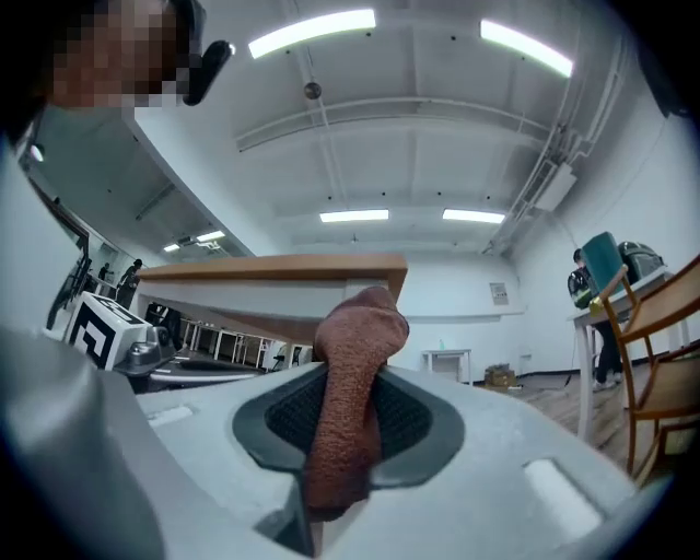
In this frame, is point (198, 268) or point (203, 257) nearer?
point (198, 268)

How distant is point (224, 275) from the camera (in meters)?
0.22

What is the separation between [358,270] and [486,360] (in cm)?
397.2

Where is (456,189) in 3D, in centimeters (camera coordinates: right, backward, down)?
(193.9, -253.6, -170.9)

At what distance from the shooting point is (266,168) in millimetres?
2445

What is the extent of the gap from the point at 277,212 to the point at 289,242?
775mm

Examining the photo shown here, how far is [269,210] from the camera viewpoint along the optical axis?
3072 millimetres

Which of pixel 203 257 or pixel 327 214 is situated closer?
pixel 327 214

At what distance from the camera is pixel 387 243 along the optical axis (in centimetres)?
364.8

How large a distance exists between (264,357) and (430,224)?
4.63 metres

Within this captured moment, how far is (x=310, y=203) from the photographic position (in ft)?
10.56

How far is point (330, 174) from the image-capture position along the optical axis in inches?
102.25

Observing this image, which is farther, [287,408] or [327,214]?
[327,214]

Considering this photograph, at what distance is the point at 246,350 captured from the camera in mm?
3453

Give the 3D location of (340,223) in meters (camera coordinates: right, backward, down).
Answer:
(-0.251, -3.494, -1.271)

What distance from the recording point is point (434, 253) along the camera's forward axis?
3.71 meters

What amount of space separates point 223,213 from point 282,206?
4.775 ft
